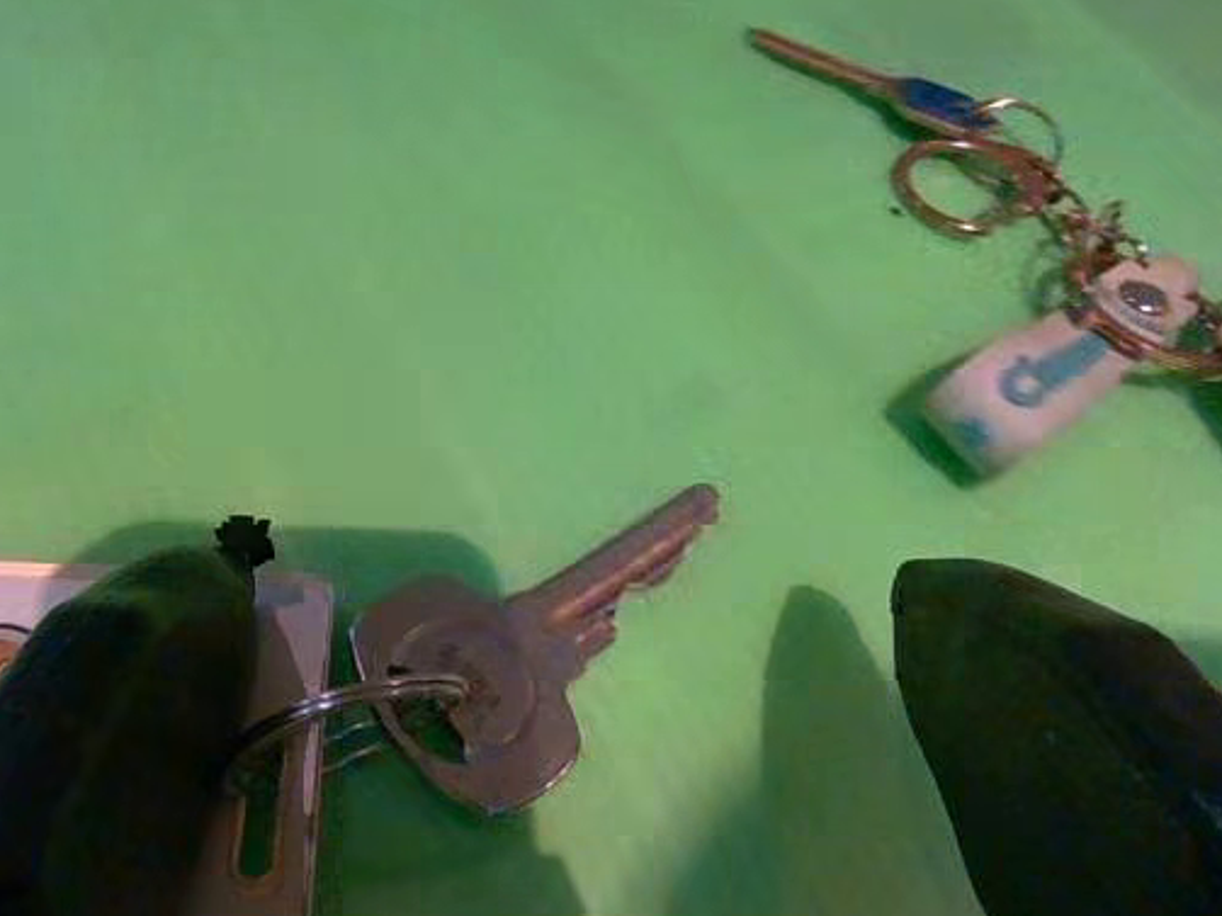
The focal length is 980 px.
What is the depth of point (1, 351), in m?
0.123
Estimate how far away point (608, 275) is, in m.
0.146
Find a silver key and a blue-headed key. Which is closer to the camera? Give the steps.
Silver key: pixel (523, 645), depth ≈ 11.0 cm
Blue-headed key: pixel (938, 108), depth ≈ 17.3 cm
Depths: 11.0 < 17.3
Closer to the camera: silver key
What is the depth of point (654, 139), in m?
0.164
